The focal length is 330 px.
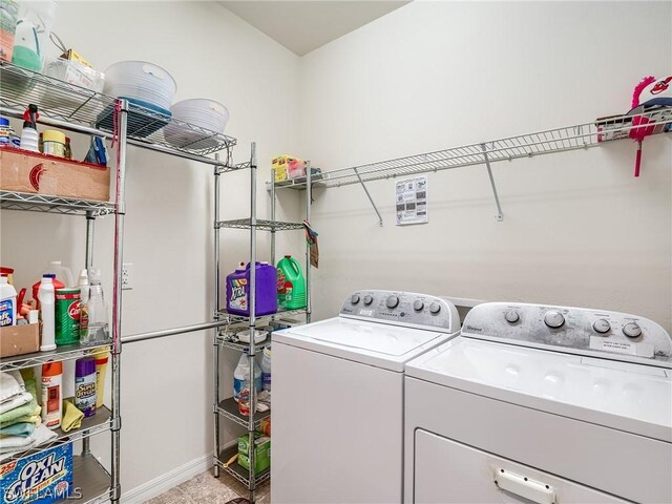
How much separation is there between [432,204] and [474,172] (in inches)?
10.9

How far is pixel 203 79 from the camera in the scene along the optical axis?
2008 millimetres

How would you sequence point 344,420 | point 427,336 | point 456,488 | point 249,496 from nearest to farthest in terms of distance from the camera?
point 456,488, point 344,420, point 427,336, point 249,496

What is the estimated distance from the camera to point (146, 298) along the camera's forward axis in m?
1.76

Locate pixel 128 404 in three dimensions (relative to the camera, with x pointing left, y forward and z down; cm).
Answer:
(105, 168, 78)

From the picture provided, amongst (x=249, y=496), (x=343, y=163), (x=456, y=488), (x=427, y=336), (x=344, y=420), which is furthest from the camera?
(x=343, y=163)

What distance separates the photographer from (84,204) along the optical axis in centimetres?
128

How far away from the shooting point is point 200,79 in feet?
6.54

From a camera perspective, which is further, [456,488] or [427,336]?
[427,336]

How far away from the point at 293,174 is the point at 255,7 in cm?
107

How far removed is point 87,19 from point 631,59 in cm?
242

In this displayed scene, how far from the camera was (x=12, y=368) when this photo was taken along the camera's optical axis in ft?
3.44

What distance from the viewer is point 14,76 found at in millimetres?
1135

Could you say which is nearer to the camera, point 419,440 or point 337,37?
point 419,440

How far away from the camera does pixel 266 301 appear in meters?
1.90

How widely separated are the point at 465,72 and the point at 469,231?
34.2 inches

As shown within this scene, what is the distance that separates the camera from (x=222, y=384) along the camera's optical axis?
2.09 m

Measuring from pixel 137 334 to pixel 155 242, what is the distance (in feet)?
1.60

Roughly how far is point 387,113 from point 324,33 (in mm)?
826

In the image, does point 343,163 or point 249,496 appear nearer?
point 249,496

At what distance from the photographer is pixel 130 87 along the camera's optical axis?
4.53 ft

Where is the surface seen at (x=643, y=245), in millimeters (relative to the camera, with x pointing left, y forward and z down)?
(-1255, 1354, -28)

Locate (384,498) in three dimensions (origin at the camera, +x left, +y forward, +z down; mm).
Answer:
(-161, 1096, 814)
